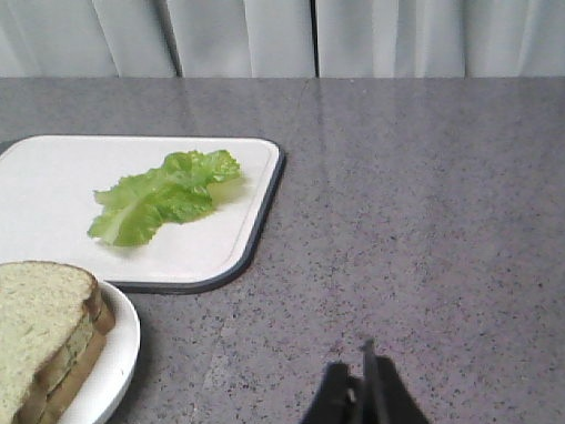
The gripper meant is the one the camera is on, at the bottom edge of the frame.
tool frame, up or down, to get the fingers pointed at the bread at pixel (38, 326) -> down
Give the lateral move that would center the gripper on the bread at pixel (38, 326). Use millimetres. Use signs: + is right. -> -202
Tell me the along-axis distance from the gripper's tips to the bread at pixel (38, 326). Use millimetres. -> 211
